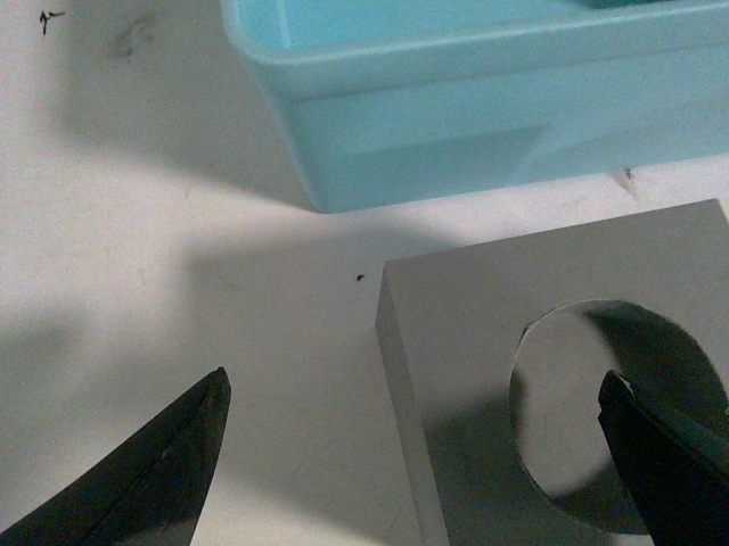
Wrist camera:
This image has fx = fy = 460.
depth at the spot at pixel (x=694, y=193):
20.1 cm
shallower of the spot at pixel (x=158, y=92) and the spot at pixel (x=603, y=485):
the spot at pixel (x=603, y=485)
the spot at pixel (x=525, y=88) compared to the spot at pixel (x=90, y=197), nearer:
the spot at pixel (x=525, y=88)
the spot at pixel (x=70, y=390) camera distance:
17.5 cm
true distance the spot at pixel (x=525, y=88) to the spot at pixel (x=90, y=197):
18.3 cm
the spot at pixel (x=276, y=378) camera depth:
17.6 cm
